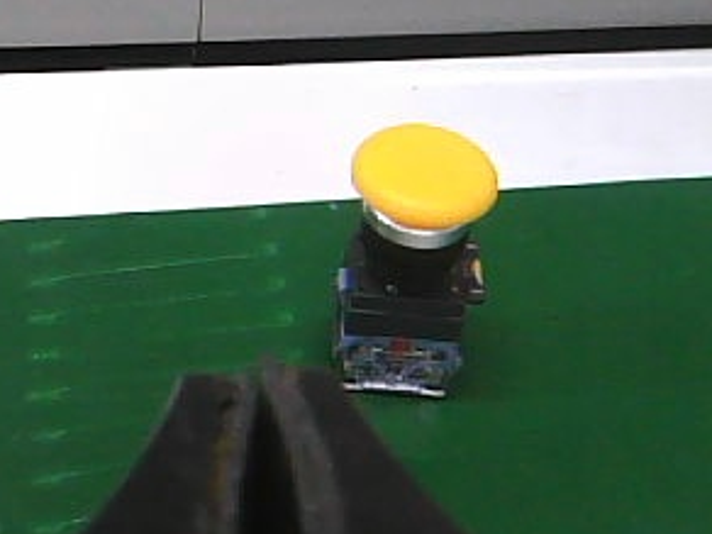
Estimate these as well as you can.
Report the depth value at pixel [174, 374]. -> 35.1 centimetres
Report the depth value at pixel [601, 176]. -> 55.2 centimetres
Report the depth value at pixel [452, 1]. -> 59.6 centimetres
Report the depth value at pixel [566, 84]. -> 60.0 centimetres
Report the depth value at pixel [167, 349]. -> 35.7 centimetres
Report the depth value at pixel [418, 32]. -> 60.6 centimetres
